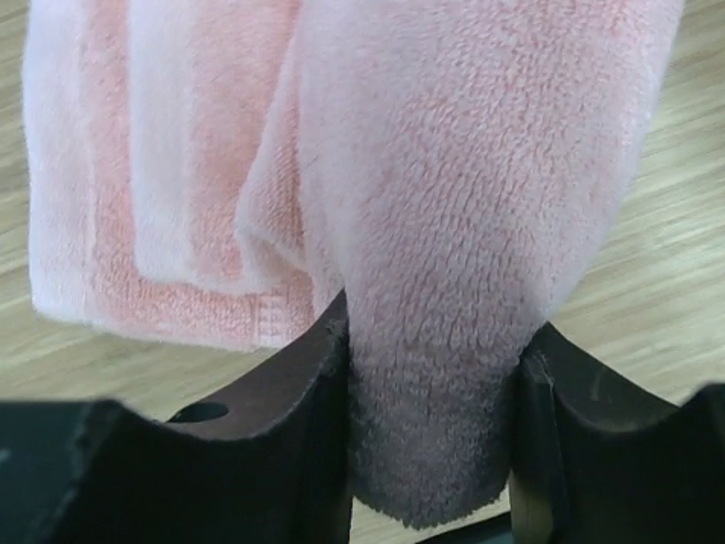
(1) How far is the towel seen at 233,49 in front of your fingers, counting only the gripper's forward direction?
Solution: The approach depth from the fingertips to the towel seen at 233,49 is about 4.9 centimeters.
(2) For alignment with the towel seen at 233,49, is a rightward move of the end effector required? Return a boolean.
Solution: False
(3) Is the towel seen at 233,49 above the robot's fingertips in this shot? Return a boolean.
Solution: True.
